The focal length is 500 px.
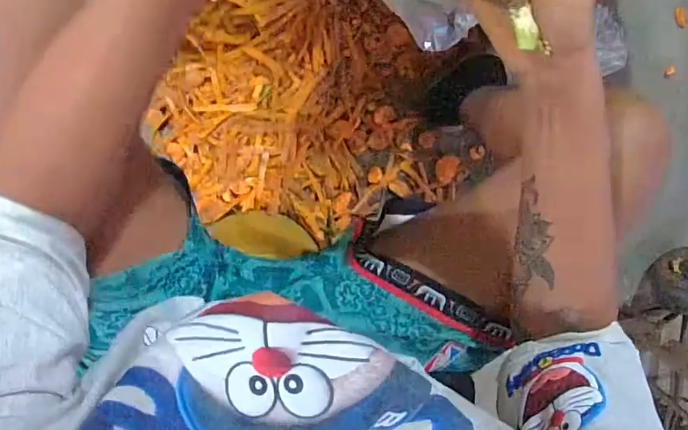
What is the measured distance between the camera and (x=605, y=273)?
1.047 ft

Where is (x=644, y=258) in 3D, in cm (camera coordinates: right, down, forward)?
(75.9, 13.6, 108.1)

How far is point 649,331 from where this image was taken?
37.53 inches

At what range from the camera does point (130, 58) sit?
0.747ft

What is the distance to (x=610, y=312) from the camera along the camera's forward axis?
33.3 cm

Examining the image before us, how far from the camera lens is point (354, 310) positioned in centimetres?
46.1

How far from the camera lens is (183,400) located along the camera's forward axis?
251 mm

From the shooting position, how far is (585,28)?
0.758 ft

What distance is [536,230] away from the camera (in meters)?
0.334

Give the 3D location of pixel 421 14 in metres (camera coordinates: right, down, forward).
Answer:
(0.093, -0.226, 0.530)

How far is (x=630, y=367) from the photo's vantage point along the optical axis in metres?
0.314

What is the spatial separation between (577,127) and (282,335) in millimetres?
225

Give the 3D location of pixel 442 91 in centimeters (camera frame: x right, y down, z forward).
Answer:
(17.8, -21.5, 85.1)
